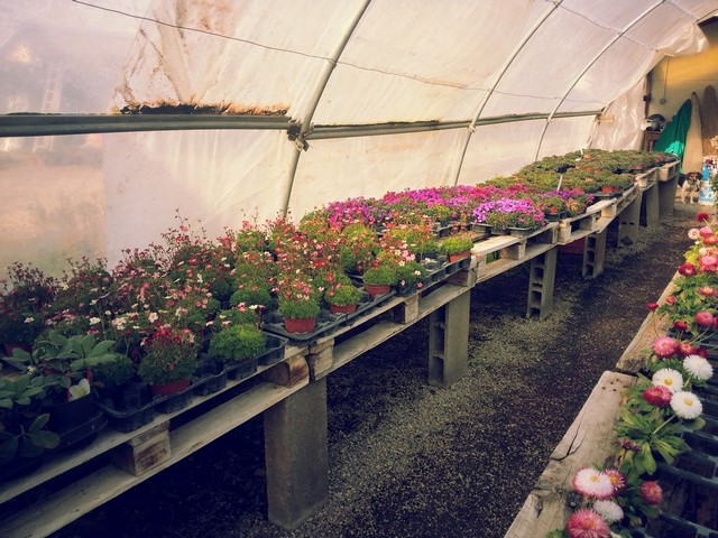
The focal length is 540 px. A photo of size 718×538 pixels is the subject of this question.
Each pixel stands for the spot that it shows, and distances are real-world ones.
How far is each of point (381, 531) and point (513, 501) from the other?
836mm

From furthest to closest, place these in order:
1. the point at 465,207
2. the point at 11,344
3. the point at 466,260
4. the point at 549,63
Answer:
the point at 549,63
the point at 465,207
the point at 466,260
the point at 11,344

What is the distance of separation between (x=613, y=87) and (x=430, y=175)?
284 inches

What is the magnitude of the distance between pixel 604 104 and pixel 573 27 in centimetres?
639

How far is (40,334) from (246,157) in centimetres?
228

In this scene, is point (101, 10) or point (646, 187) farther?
point (646, 187)

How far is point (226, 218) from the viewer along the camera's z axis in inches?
173

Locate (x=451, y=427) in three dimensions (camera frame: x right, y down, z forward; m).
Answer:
(0.69, 1.18, 4.02)

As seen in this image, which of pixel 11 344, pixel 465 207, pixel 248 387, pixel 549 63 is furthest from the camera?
pixel 549 63

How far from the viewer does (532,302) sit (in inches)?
245

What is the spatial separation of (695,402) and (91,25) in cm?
343

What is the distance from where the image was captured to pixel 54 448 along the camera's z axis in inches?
74.2

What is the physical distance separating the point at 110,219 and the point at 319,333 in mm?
1731

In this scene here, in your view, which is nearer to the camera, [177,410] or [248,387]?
[177,410]

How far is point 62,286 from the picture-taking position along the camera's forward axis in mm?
3016

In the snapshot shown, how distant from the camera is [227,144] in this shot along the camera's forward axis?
13.7 ft

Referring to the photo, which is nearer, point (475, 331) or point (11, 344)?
point (11, 344)

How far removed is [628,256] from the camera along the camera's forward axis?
8.84m

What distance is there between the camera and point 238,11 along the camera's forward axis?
3535mm

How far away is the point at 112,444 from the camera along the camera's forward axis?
2.00 m

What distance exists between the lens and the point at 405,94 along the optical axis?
5.70 metres

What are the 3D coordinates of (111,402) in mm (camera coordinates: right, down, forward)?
(-993, 538, 2172)

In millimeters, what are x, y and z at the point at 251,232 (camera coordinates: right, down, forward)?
(-812, -276, 4098)
